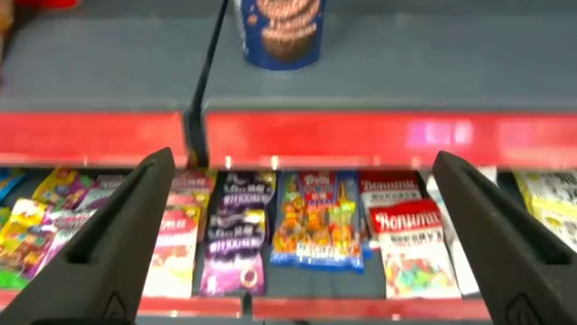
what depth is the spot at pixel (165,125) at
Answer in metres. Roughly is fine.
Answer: 0.24m.
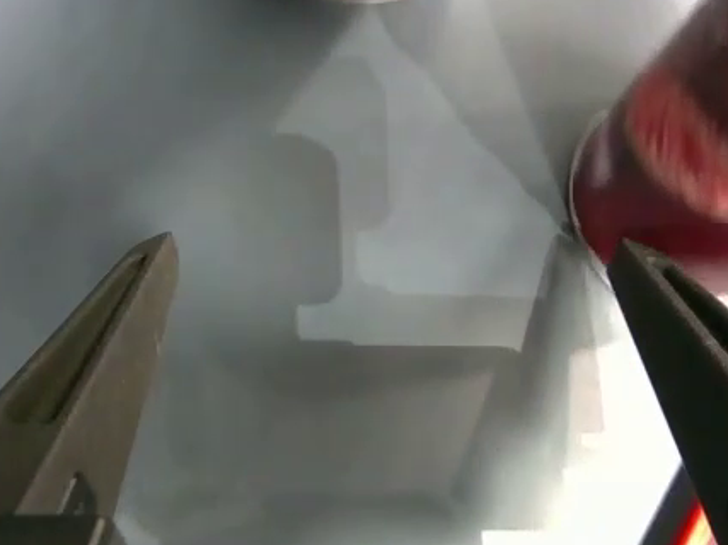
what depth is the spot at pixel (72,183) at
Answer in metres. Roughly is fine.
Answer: 0.16m.
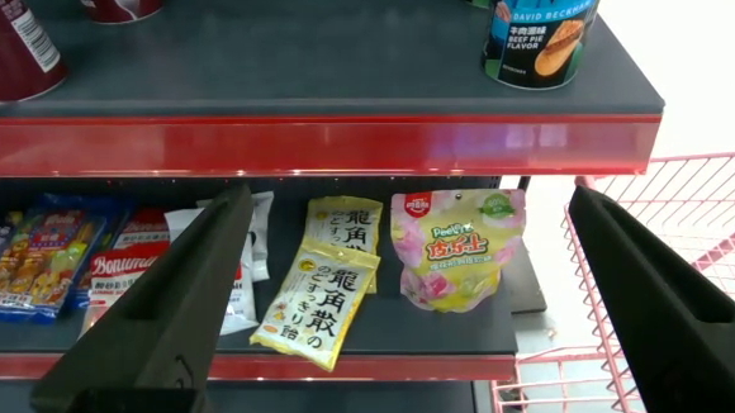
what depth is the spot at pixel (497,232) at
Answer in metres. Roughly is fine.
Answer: 0.55m.
